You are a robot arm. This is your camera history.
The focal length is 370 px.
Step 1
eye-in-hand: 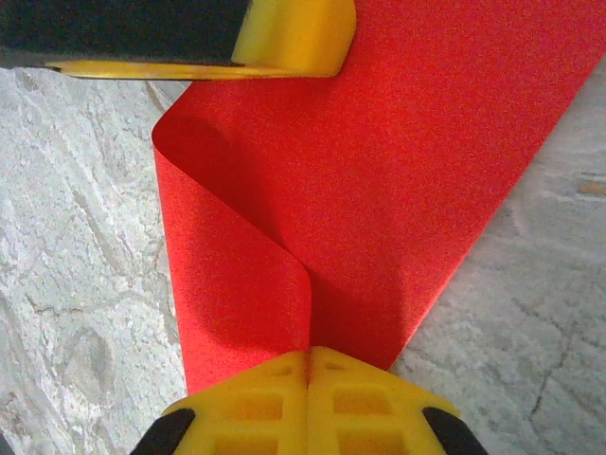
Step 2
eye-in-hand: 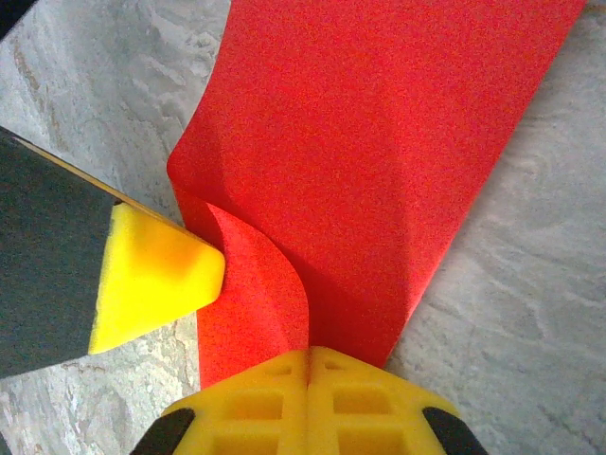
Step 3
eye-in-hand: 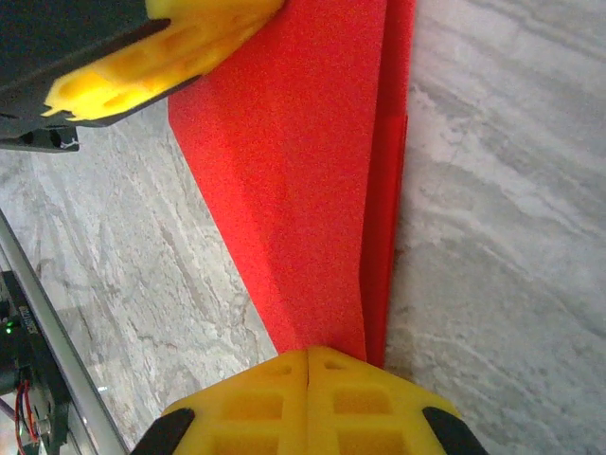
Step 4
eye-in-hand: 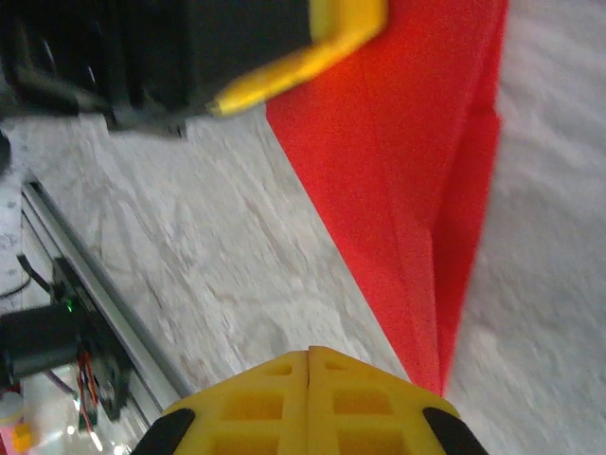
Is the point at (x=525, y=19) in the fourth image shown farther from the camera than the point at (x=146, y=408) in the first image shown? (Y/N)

N.

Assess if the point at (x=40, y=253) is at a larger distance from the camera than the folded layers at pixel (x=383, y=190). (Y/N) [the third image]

Y.

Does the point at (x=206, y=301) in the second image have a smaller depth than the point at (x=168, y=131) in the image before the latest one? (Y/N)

Y.

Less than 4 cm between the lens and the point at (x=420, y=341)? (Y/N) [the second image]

N.

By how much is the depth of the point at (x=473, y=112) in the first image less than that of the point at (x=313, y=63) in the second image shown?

2.1 cm.

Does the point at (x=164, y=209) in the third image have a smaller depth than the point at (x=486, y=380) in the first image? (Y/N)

N.

